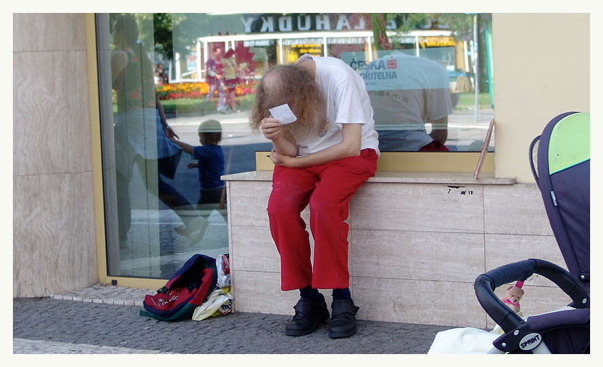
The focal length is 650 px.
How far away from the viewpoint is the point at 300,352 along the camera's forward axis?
11.6 ft

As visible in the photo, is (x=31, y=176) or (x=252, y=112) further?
(x=31, y=176)

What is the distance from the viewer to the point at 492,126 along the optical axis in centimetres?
371

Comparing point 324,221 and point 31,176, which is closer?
point 324,221

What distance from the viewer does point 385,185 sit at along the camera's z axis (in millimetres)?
3879

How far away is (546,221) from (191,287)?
2272 mm

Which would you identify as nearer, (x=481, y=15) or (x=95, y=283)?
(x=481, y=15)

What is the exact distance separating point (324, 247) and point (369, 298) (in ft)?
1.90

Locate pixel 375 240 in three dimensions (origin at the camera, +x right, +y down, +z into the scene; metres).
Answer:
(0.44, 0.34, 3.94)

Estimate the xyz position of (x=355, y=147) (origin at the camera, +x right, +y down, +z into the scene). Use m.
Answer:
(0.31, -0.20, 3.75)

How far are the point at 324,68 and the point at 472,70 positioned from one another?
1.11 metres

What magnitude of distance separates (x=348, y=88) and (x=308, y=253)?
98 centimetres

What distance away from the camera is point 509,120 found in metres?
3.68

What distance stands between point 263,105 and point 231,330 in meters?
1.37

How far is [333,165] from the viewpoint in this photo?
3.79 metres

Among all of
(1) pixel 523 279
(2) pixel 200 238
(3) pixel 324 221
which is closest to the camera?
(1) pixel 523 279

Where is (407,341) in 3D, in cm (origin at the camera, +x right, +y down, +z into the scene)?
(59, 88, 363)

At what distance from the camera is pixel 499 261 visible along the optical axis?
3646mm

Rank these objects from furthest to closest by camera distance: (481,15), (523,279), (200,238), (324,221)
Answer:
1. (200,238)
2. (481,15)
3. (324,221)
4. (523,279)

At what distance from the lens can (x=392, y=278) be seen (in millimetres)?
3920

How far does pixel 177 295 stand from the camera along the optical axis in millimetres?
4297

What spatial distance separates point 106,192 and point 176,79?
3.44 feet

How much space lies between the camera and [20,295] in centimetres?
490
